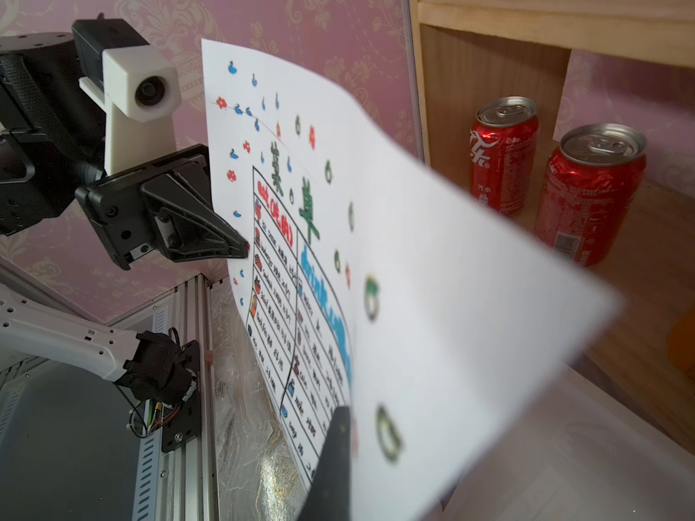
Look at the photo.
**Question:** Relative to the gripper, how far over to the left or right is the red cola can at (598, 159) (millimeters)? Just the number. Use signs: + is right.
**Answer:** +191

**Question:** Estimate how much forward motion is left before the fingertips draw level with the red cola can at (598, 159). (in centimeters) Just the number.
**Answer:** 16.9

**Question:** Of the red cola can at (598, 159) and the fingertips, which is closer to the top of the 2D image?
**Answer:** the red cola can at (598, 159)

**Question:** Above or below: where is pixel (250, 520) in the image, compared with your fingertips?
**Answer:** below

